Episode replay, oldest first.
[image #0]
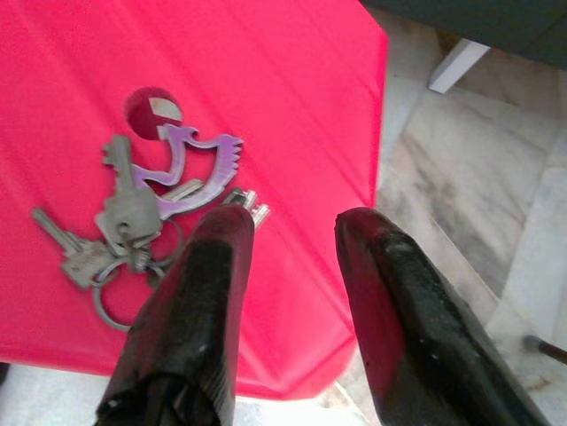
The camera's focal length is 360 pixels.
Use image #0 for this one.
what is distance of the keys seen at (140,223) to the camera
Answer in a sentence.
It's about 0.166 meters away.
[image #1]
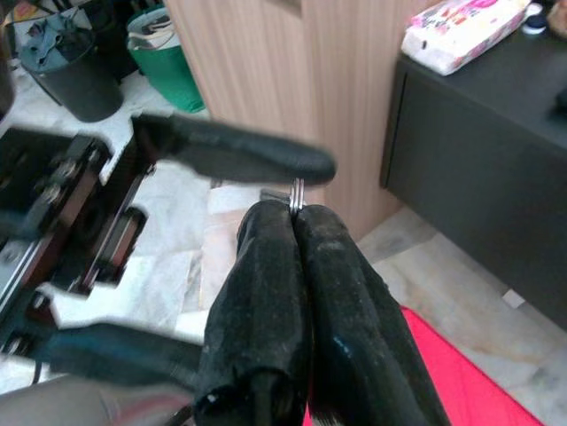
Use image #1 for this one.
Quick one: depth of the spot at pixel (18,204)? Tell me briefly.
Roughly 0.110 meters.
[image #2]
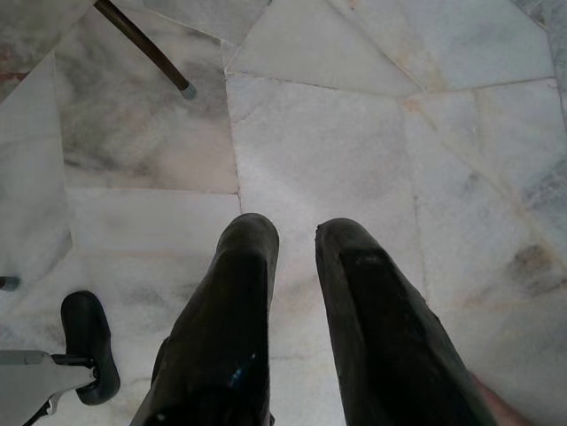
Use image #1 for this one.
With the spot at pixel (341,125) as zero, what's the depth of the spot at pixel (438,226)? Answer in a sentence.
It's 0.182 meters farther away.
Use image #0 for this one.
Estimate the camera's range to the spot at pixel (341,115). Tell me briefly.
About 0.219 meters from the camera.
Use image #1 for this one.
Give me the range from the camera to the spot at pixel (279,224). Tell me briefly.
Roughly 0.079 meters.
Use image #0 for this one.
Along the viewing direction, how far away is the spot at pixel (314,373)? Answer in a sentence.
It's about 0.174 meters away.
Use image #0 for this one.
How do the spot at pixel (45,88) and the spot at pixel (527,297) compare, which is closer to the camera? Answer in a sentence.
I'd say the spot at pixel (45,88).
